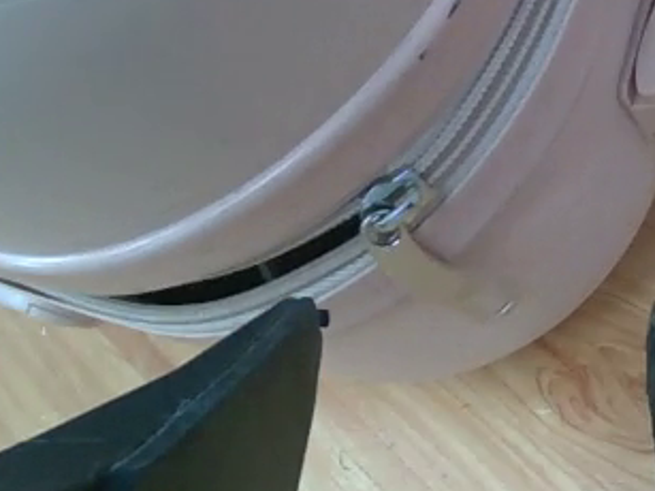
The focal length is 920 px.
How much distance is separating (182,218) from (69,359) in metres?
0.266

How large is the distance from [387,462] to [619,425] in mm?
82

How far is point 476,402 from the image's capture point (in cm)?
29.1

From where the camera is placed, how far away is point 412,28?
166 millimetres

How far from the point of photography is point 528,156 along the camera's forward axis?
191 mm

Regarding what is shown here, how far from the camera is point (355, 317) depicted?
0.211m

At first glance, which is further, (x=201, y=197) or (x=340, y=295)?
(x=340, y=295)

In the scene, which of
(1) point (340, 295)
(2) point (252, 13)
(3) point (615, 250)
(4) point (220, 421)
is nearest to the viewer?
(4) point (220, 421)

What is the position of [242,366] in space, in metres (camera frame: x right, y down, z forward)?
(-0.010, 0.014, 0.116)

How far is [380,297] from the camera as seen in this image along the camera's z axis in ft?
0.669

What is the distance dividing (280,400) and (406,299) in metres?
0.081

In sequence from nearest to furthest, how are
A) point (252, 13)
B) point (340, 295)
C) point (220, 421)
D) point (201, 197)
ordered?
point (220, 421)
point (252, 13)
point (201, 197)
point (340, 295)

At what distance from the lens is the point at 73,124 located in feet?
0.543

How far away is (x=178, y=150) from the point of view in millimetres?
171

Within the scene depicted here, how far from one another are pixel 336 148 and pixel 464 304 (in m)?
0.059

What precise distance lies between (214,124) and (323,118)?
0.75 inches

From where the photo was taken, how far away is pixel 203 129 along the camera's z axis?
16.8 cm

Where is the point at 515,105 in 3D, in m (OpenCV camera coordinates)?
(0.038, -0.028, 0.182)

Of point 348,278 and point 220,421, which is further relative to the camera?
point 348,278

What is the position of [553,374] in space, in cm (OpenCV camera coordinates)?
(7.0, 4.0, 27.7)

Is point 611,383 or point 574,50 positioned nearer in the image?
point 574,50

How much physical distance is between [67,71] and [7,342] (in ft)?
1.085

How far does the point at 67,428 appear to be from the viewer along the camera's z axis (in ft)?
0.334
